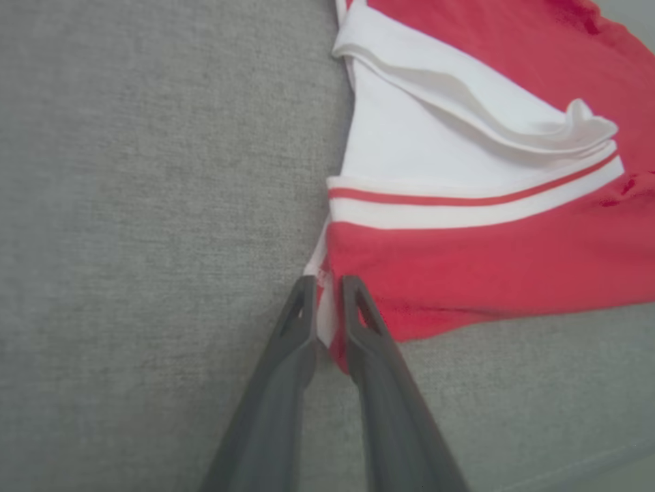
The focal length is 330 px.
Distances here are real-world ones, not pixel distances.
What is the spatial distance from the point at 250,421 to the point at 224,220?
66mm

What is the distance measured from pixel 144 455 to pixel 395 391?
71 mm

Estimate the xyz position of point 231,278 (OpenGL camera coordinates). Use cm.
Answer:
(-3.0, -1.0, -10.5)

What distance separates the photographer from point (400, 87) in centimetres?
14.2

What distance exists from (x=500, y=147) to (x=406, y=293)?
0.084 meters

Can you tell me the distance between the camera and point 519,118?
15.1 centimetres

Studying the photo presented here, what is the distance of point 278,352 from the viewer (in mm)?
74

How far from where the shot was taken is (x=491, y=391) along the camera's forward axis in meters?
0.126

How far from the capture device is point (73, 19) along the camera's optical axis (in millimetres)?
111

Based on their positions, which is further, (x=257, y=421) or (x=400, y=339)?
(x=400, y=339)

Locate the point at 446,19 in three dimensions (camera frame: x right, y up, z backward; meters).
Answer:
(0.062, 0.117, -0.173)

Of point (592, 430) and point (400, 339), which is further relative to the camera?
point (592, 430)

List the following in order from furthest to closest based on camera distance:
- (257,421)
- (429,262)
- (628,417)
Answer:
(628,417) → (429,262) → (257,421)

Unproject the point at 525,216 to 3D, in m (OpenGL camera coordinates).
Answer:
(0.089, 0.013, -0.148)

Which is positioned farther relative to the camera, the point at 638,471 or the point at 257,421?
the point at 638,471

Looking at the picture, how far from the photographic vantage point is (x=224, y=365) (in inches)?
3.88

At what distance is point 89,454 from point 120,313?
1.44 inches

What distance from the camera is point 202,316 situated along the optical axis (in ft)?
0.327

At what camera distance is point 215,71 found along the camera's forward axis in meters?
0.122

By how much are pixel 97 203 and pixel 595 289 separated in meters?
0.210

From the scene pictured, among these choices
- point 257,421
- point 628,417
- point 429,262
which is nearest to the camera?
point 257,421

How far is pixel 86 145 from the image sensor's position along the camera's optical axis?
3.96 inches

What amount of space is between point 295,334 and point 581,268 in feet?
0.502
